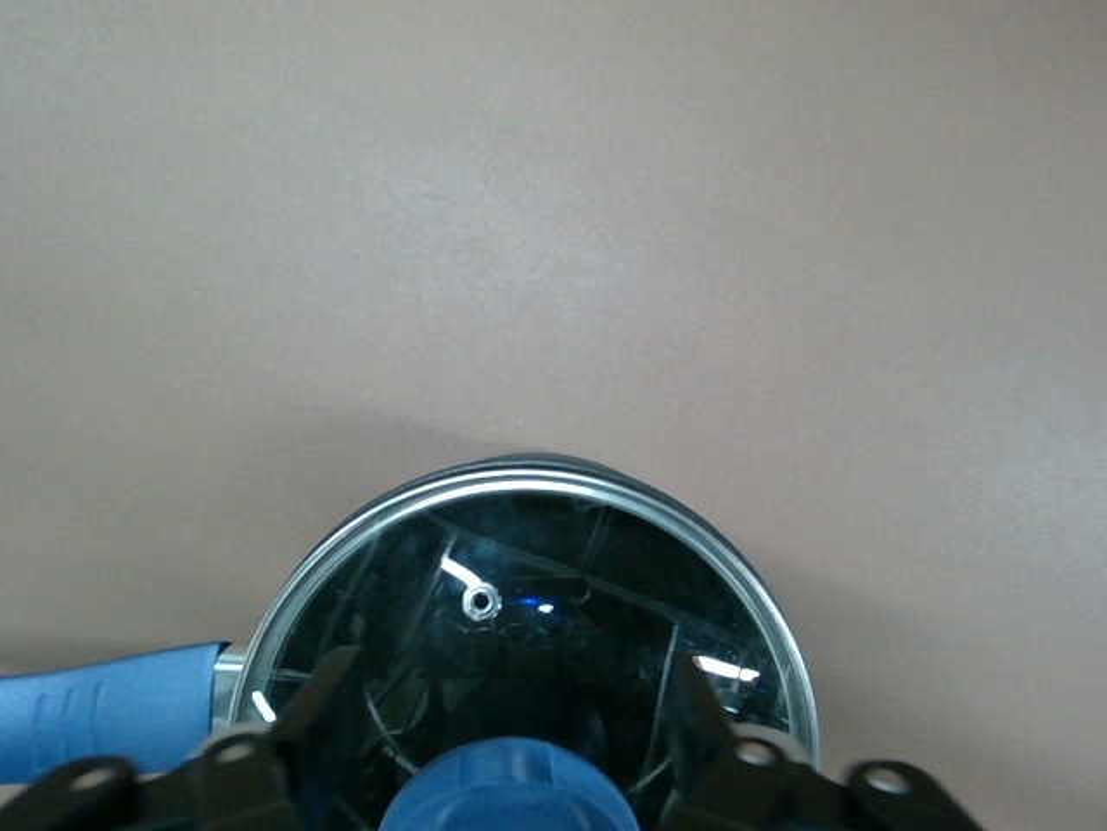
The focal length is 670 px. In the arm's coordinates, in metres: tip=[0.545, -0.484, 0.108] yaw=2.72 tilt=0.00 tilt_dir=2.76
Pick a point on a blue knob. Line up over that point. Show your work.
Blue knob: pixel (511, 788)
Spot straight below the gripper: (523, 627)
Offset right in the picture ≈ -0.001 m
Offset up in the picture ≈ -0.013 m
Picture right, in the arm's axes = (cos(yaw), sin(yaw)) = (cos(2.72), sin(2.72)) = (-0.912, 0.409)
Picture up, in the arm's axes = (-sin(yaw), cos(yaw)) = (-0.409, -0.912)
Move = offset right × picture right + offset up × picture up = -0.001 × (-0.912, 0.409) + (-0.013) × (-0.409, -0.912) = (0.006, 0.011) m
Goal = tip + move = (0.545, -0.484) + (0.006, 0.011) = (0.551, -0.473) m
Distance to move = √(0.006² + 0.011²) = 0.013 m
Lined up before moving (within 0.02 m)? 0.013 < 0.02, so yes
